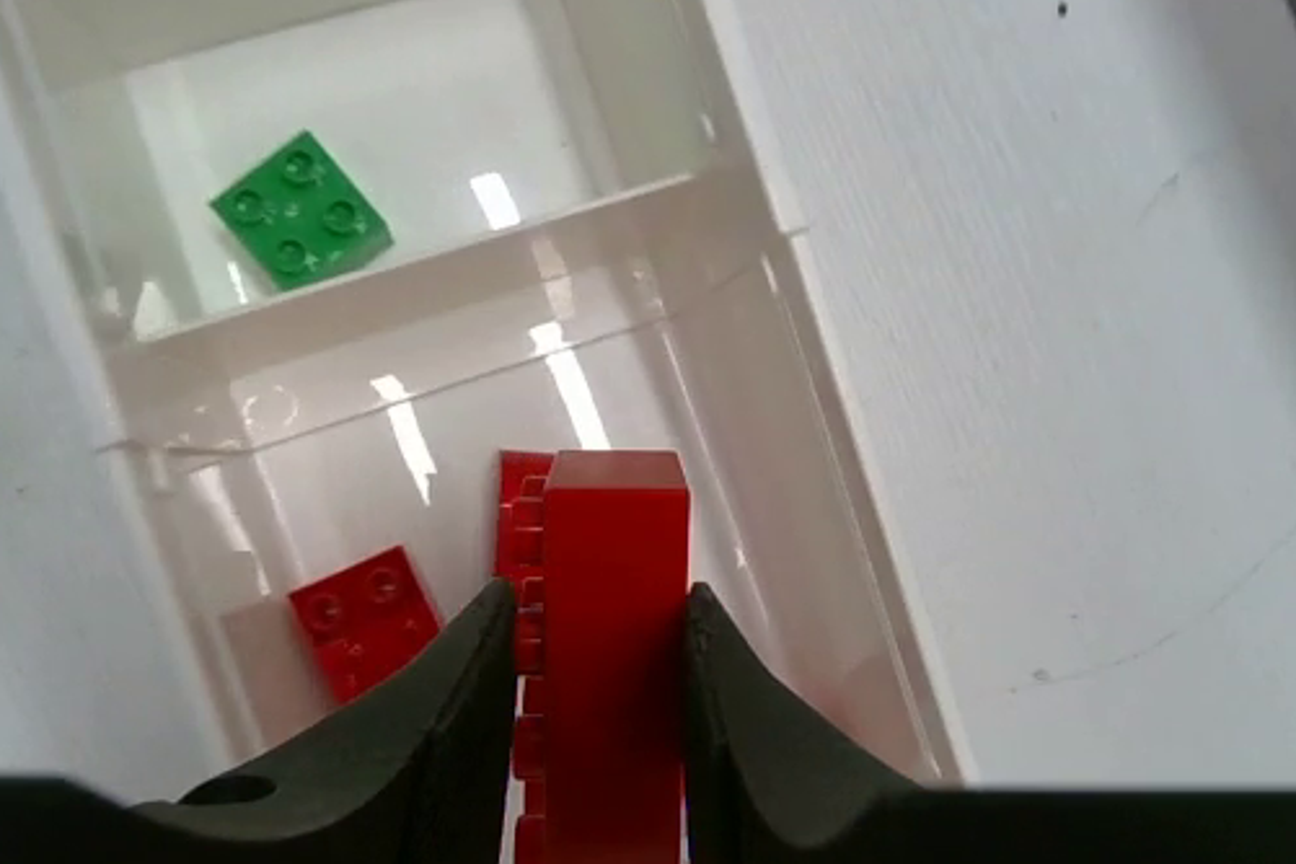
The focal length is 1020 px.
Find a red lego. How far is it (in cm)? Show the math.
Position in the image: (366, 619)
Edges: (314, 650), (427, 597)
Span in pixels = √((427 − 314)² + (650 − 597)²) = 125 px
True span ≈ 3.1 cm
Depth = focal length × true span ÷ span in pixels = 1020 × 3.1 ÷ 125 = 25.3 cm
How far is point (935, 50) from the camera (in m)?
0.313
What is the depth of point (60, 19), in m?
0.229
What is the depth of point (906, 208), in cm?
31.1
